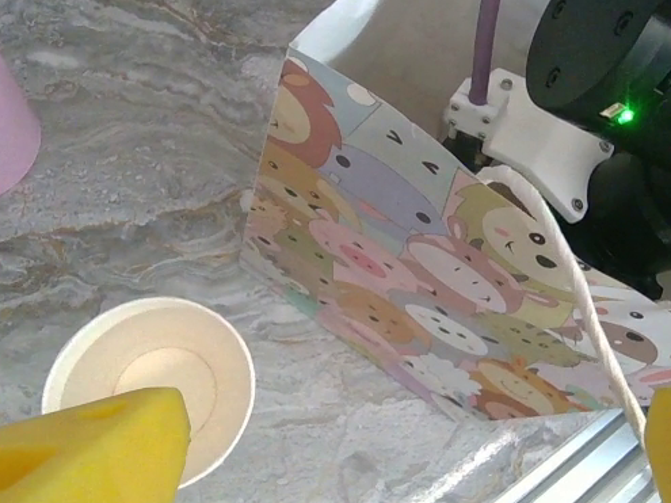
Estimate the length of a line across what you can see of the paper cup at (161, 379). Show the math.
Actual size: about 8.8 cm
Opposite edges: (76, 334), (245, 425)
Size in pixels = sqrt((245 - 76)^2 + (425 - 334)^2) = 192 px
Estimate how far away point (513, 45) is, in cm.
25.4
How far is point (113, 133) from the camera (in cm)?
39.5
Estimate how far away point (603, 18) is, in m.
0.14
